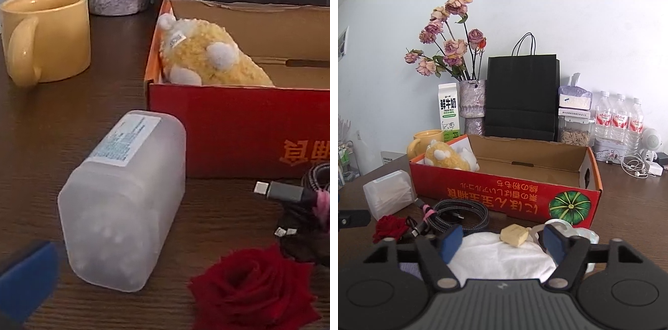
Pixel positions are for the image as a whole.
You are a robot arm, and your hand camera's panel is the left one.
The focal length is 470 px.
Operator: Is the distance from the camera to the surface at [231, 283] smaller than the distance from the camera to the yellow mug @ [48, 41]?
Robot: yes
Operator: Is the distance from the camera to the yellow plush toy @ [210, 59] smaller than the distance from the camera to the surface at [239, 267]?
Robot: no
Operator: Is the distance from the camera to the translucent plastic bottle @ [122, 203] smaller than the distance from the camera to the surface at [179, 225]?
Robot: yes
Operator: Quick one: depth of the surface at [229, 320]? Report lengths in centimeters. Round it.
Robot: Roughly 20 centimeters from the viewpoint.
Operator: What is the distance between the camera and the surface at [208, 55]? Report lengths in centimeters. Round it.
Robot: About 31 centimeters.
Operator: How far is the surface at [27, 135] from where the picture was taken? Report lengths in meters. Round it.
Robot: 0.38 meters, roughly.
